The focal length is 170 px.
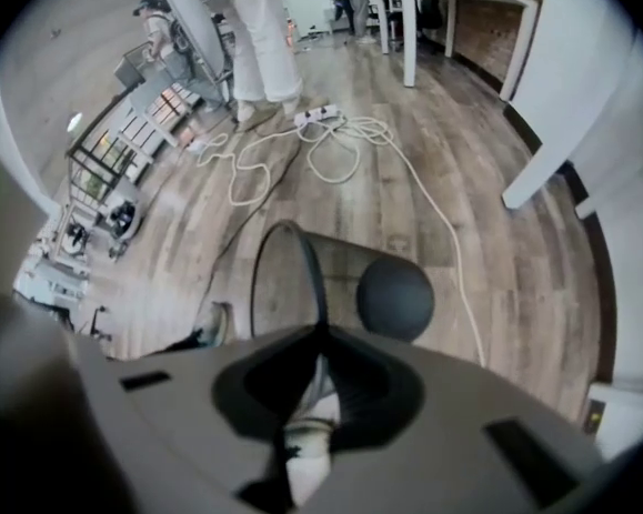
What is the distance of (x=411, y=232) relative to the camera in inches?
17.30

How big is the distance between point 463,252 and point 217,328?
77.7cm

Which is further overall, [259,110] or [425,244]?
[259,110]

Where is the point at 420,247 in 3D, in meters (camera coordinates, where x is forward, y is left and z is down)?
(0.422, -0.274, -0.025)

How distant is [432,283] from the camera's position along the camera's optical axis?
1.275 ft

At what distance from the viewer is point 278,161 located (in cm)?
66.5

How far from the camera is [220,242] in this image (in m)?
0.603

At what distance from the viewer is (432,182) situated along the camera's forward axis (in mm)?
463

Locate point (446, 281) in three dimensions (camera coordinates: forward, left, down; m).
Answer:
(0.379, -0.330, 0.069)

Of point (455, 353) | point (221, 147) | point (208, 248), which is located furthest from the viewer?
point (221, 147)

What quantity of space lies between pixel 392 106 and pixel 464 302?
3.082 feet

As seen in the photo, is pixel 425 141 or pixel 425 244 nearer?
pixel 425 244

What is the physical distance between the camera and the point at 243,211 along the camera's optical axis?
2.032 feet

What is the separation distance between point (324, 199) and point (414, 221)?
295 mm

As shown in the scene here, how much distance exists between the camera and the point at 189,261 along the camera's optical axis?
624 millimetres

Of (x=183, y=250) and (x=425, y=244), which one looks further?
(x=183, y=250)

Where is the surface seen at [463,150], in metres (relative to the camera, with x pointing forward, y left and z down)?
(0.463, -0.569, -0.413)

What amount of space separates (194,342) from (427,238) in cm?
75.1

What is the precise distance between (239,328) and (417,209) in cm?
66.5

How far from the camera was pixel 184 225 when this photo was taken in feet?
2.326

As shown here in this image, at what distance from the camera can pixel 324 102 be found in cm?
76.1

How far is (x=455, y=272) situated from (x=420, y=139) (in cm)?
54.2

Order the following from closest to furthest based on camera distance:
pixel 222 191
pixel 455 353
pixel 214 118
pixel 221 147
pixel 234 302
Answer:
pixel 455 353 → pixel 234 302 → pixel 222 191 → pixel 221 147 → pixel 214 118
